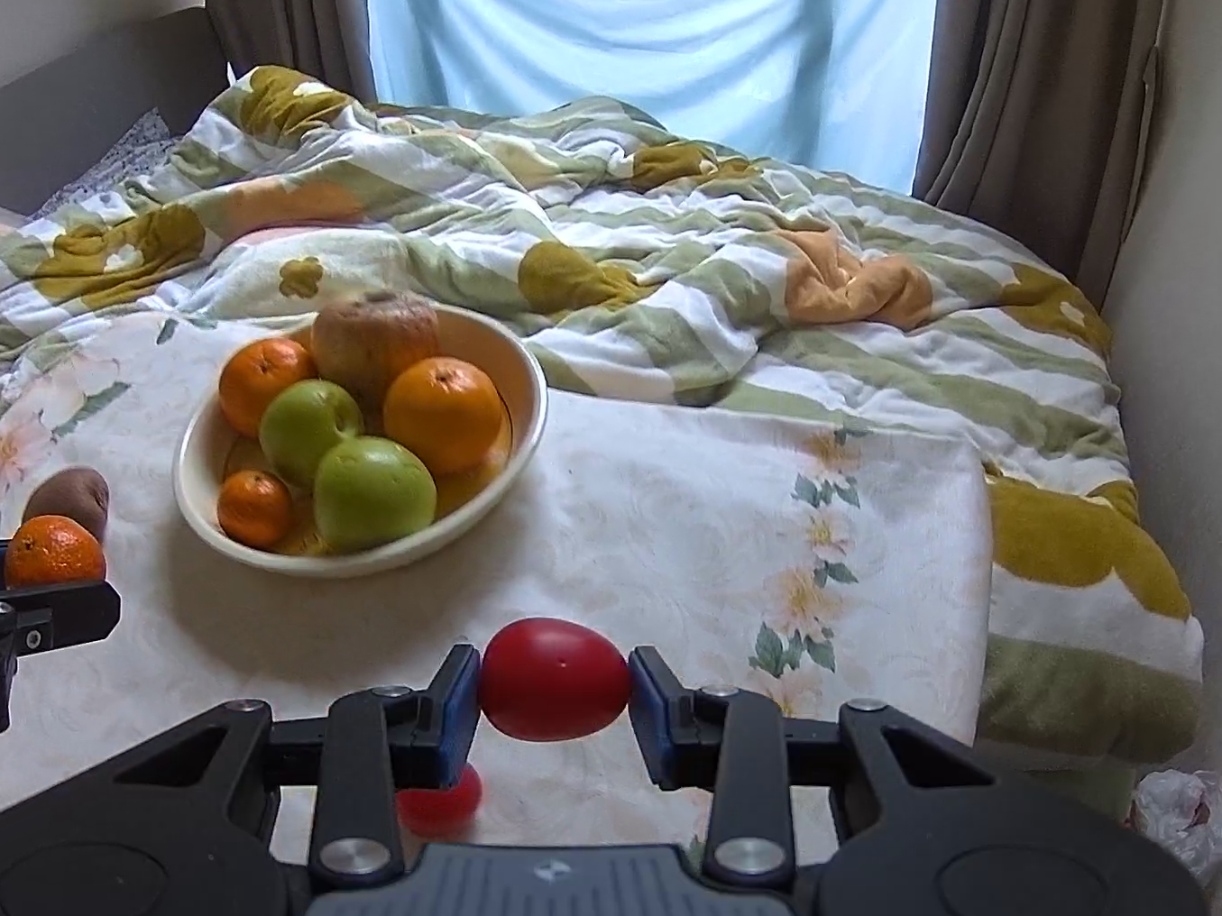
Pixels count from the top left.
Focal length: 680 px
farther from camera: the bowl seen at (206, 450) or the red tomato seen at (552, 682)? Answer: the bowl
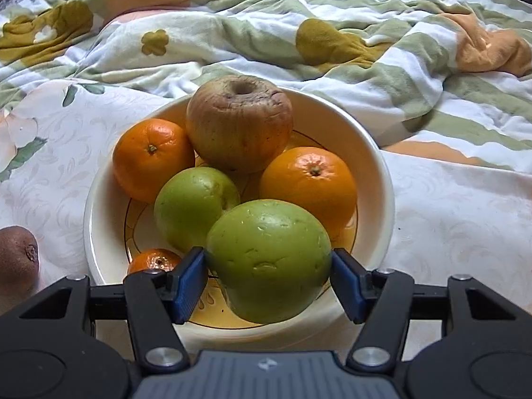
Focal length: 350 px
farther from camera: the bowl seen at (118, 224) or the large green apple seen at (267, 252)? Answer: the bowl
